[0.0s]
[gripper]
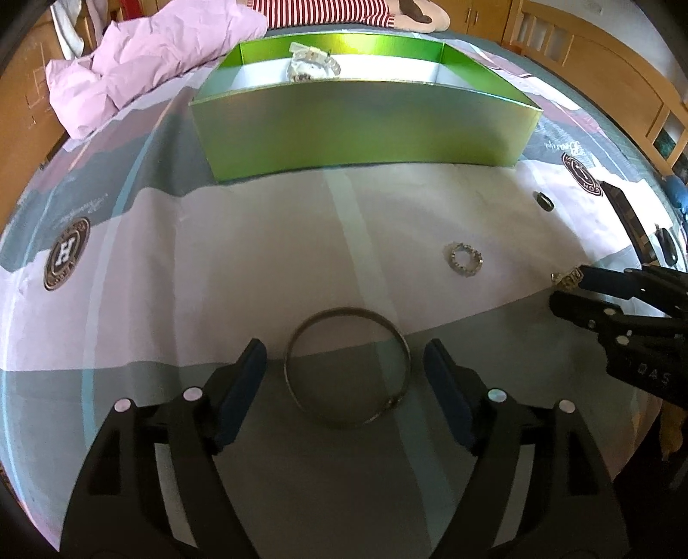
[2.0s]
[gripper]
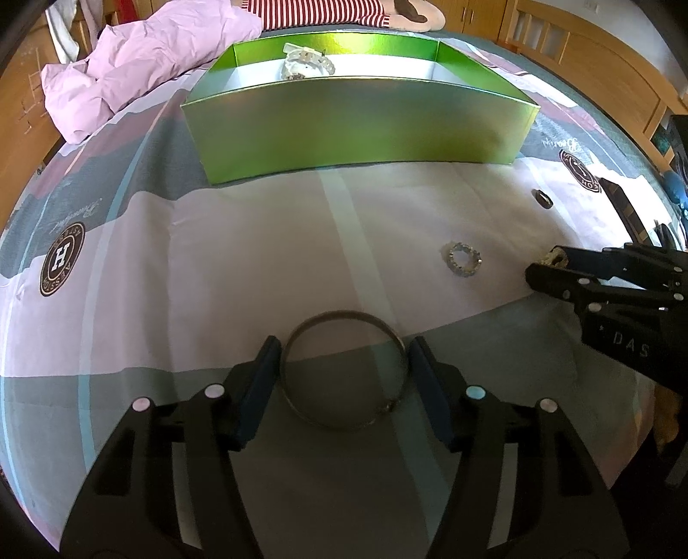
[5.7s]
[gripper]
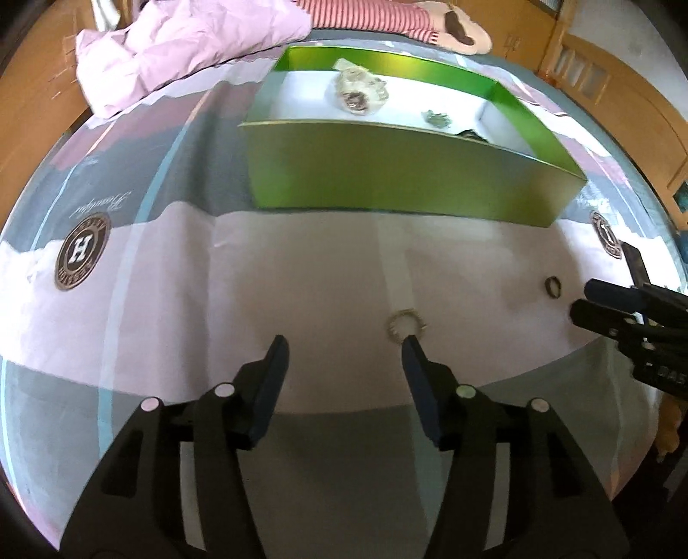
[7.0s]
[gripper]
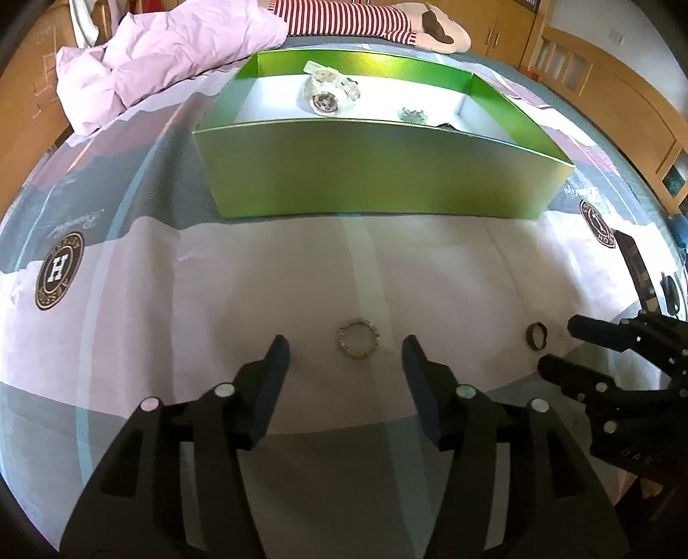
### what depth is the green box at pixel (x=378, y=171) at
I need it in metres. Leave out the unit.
0.149

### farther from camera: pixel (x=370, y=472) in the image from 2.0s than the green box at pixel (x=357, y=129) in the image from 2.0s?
Nope.

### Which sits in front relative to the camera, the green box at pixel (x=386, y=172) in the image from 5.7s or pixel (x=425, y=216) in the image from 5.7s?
green box at pixel (x=386, y=172) in the image from 5.7s

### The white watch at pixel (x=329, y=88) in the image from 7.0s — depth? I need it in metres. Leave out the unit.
0.218

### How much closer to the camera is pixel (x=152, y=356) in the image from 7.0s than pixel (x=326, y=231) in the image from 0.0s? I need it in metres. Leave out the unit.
0.049

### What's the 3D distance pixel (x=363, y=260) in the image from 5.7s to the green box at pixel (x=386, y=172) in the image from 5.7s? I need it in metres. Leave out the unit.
0.059

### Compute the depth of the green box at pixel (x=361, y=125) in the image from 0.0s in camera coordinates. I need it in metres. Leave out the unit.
0.160

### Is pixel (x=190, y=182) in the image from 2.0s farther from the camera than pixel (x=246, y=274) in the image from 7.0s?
Yep.

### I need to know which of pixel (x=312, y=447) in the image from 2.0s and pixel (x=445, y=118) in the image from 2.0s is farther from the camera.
pixel (x=445, y=118) in the image from 2.0s

